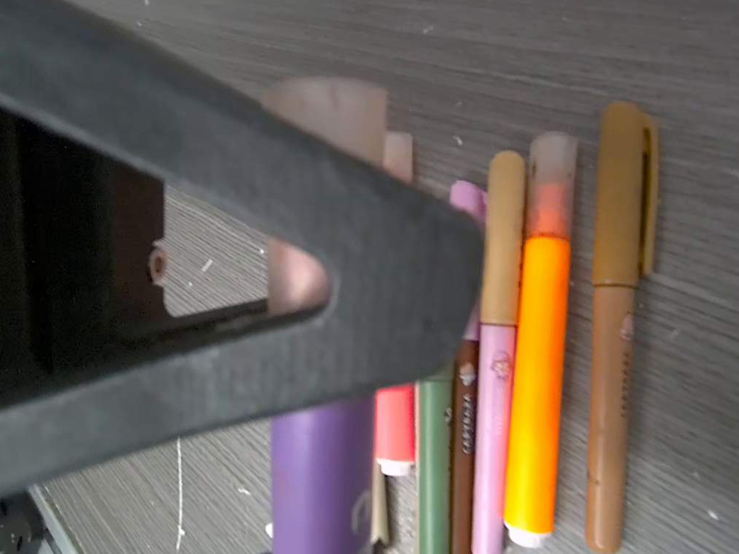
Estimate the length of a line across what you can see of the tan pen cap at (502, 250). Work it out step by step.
Physical size ≈ 5.9 cm
Edge pixels: (499, 325), (508, 151)
Apparent size = √((508 − 499)² + (325 − 151)²) = 174 px
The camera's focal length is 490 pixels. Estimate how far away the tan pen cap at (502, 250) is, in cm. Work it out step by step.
Depth = focal length × physical size ÷ apparent size = 490 × 5.9 ÷ 174 = 16.6 cm
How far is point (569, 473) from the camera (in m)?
0.171
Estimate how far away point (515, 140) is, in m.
0.194
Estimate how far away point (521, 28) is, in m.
0.197
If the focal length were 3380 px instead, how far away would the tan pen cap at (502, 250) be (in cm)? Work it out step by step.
Depth = focal length × physical size ÷ apparent size = 3380 × 5.9 ÷ 174 = 114.6 cm
